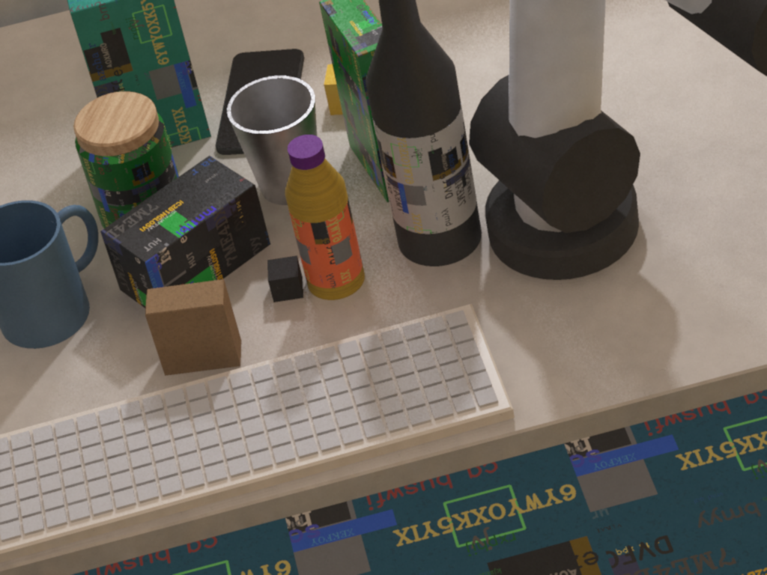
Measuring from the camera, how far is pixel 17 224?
1.846 m

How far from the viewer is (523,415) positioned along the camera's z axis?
1.702m

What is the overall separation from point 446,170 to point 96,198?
13.47 inches

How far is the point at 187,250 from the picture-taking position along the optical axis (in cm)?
182.2

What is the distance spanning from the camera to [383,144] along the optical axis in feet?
5.788

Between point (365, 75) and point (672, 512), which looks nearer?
point (365, 75)

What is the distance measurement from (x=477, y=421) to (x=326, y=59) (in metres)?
0.529

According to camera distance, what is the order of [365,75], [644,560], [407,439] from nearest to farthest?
[407,439] → [365,75] → [644,560]

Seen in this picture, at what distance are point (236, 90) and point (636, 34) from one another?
39.5 cm

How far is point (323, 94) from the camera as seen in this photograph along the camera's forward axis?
6.690 ft

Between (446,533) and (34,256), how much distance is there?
108.7cm

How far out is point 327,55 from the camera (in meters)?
2.083

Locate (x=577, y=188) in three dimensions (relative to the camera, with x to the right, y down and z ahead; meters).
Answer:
(0.163, -0.083, 1.744)

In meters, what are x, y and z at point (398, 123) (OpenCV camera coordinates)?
(0.012, -0.136, 1.730)

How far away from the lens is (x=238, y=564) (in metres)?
2.748

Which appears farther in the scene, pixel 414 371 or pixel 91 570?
pixel 91 570

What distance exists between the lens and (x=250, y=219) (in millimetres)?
1861
